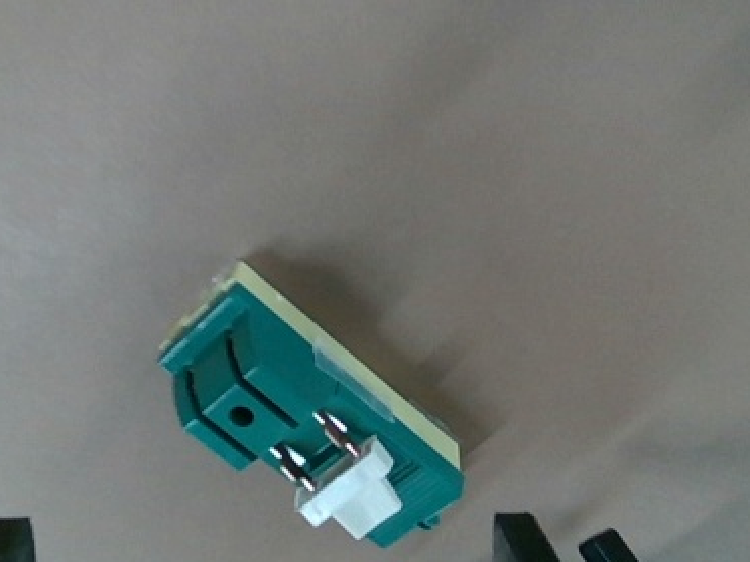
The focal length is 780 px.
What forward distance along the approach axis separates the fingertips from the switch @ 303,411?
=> Looks like 0.097 metres.
